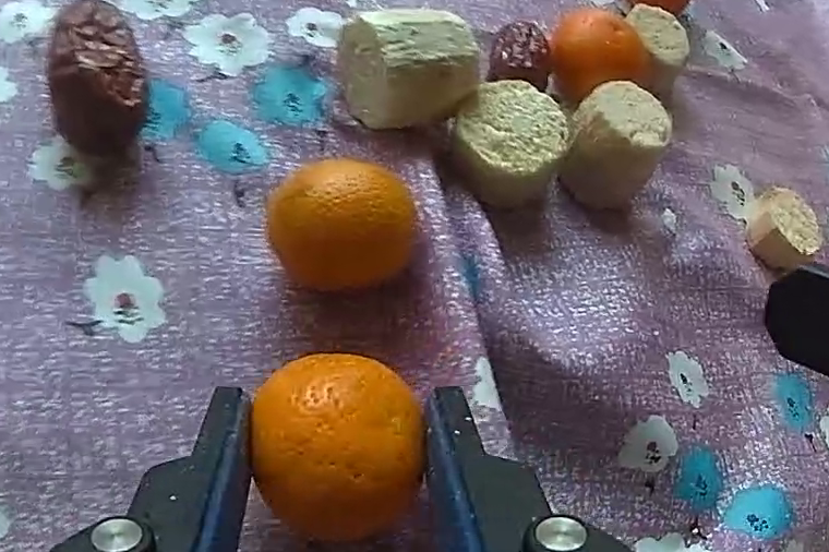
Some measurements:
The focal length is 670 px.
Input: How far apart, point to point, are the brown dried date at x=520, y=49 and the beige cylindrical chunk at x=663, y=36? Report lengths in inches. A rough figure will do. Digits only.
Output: 3
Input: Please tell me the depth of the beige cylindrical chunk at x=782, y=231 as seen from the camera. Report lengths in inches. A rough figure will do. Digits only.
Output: 7
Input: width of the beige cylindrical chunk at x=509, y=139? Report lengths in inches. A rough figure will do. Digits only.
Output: 1
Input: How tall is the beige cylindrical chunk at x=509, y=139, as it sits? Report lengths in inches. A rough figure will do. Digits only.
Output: 1
